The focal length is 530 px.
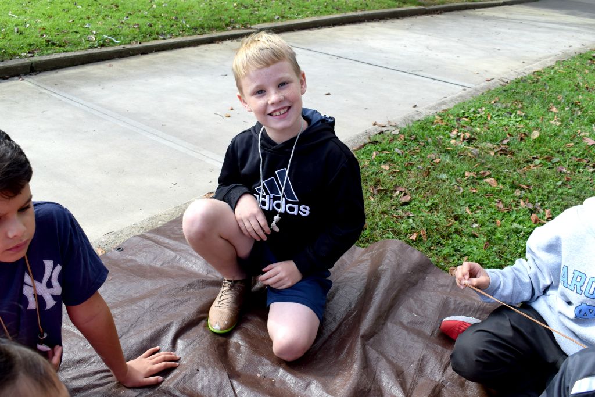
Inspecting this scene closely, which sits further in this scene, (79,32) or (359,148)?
(79,32)

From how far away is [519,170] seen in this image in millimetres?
4137

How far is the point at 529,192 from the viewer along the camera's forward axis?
12.6 ft

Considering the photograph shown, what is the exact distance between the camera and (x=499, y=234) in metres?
3.32

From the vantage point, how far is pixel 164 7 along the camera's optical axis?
846cm

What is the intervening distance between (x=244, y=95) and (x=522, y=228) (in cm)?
204

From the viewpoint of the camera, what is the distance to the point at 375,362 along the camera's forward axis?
2285 millimetres

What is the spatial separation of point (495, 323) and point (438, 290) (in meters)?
0.64

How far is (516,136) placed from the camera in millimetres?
4738

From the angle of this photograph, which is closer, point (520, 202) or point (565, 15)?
point (520, 202)

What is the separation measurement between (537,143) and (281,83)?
3.13 m

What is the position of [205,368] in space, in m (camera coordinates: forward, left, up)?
(2.19, 0.38, -0.70)

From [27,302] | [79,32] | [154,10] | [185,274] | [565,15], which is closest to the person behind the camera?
[27,302]

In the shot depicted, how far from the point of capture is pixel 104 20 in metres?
7.41

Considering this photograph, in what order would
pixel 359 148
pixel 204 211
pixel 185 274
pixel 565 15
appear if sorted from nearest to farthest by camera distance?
pixel 204 211
pixel 185 274
pixel 359 148
pixel 565 15

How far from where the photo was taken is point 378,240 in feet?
10.6

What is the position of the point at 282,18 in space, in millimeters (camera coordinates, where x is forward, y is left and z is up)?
(8961, 259, 3028)

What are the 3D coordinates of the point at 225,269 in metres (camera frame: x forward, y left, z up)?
(2.53, 0.34, -0.34)

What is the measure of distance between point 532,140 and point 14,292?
4.27 m

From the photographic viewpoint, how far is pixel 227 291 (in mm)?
2506

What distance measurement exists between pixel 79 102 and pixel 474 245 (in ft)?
12.4

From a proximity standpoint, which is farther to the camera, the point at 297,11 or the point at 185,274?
the point at 297,11

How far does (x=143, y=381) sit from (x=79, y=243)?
0.66m
